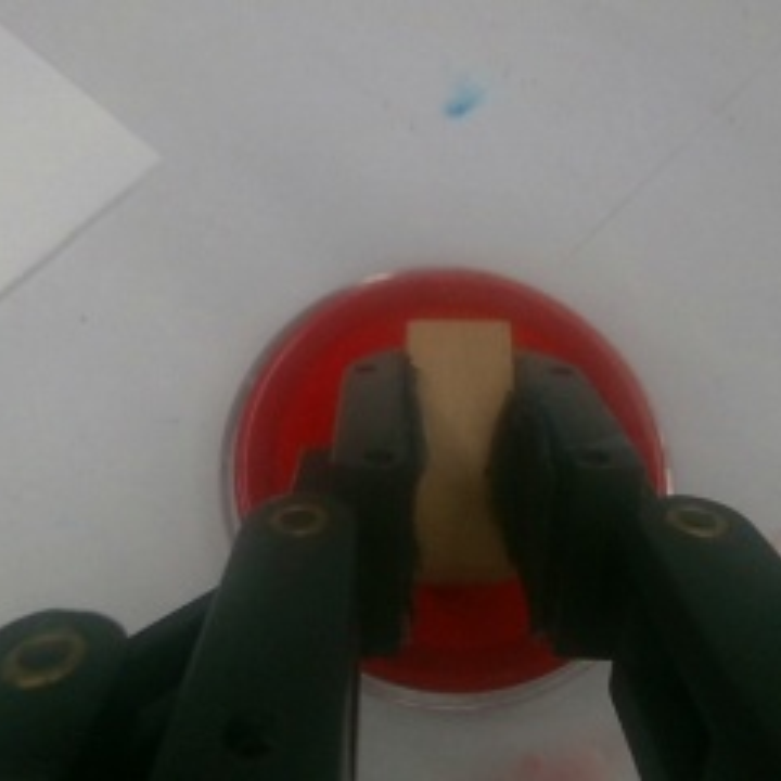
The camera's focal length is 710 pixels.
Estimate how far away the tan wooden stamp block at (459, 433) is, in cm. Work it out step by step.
True size ≈ 3.7 cm
Opposite edges: (458, 319), (462, 583)
Apparent size = √((462 - 458)² + (583 - 319)²) = 264 px
Distance from the camera = focal length · true size / apparent size = 710 · 3.7 / 264 = 10.0 cm
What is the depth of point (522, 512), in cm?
8.9
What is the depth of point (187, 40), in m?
0.173
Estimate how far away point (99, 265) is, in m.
0.149
